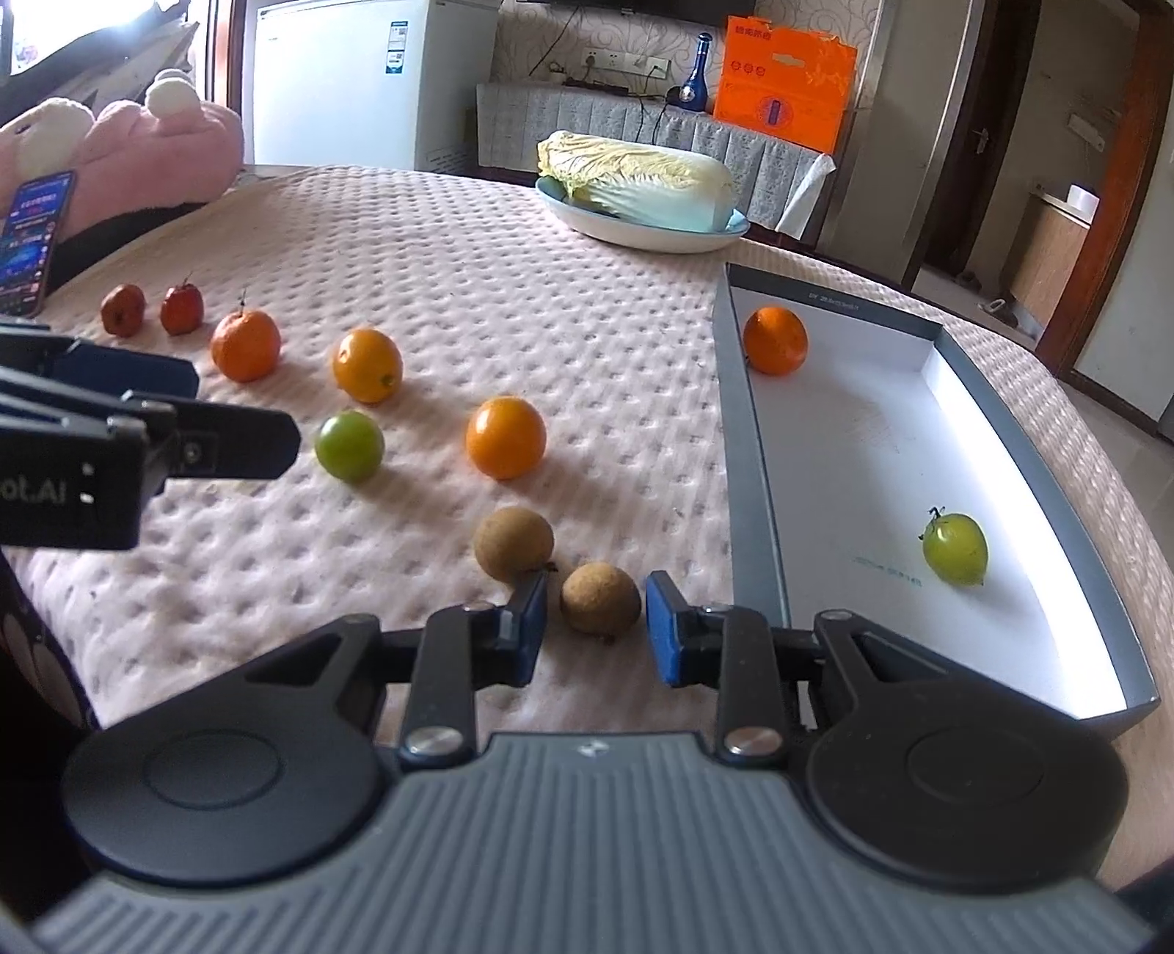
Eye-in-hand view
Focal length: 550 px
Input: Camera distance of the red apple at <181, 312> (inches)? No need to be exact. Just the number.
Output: 10
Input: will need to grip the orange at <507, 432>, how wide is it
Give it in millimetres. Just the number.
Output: 32
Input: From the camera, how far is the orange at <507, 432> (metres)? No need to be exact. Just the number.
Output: 0.20
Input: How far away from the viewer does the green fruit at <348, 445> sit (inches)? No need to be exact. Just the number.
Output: 7
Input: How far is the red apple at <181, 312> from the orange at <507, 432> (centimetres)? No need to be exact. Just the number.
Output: 24
